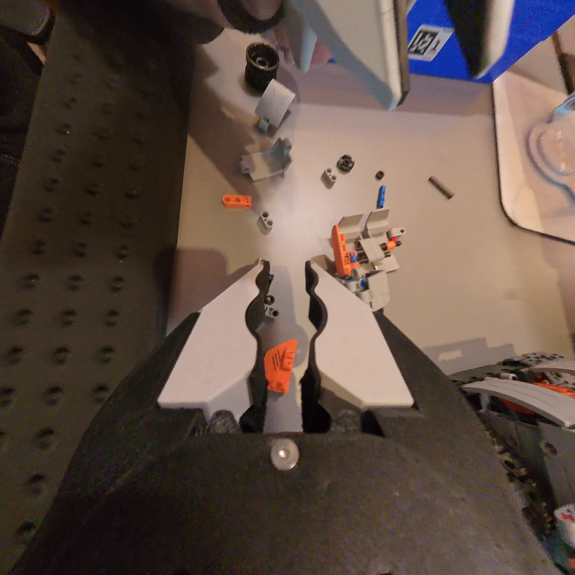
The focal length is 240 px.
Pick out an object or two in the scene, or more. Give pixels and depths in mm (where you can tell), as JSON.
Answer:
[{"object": "grey double connector", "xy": [265, 222], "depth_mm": 199}, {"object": "orange two-hole beam", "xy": [237, 201], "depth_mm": 203}, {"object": "grey table", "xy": [435, 311], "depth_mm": 228}, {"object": "small grey-and-black connector", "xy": [271, 308], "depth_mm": 189}, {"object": "dark axle", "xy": [440, 187], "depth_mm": 255}, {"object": "grey-and-orange sub-assembly", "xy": [362, 258]}]

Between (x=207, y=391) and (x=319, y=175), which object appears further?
(x=319, y=175)

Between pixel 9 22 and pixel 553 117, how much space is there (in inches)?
28.93

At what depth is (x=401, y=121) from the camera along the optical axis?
26.6 centimetres

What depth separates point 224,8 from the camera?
4.80 inches

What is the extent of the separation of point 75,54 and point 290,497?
0.973 feet

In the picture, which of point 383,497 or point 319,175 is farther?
point 319,175

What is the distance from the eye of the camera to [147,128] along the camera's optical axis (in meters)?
0.180

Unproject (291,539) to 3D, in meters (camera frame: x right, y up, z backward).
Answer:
(0.001, -0.041, -0.039)

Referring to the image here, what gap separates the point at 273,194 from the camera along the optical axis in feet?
0.705

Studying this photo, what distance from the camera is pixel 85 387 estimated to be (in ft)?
0.456

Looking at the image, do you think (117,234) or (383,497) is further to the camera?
(117,234)

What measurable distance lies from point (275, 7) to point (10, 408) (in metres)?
0.234

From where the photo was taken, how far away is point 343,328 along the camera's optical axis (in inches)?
3.40

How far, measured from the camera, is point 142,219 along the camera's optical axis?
167 mm

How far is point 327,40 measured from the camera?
2.56 inches

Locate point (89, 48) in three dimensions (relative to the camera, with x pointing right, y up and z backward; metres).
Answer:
(-0.149, 0.181, -0.182)

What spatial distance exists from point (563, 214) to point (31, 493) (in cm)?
52.8
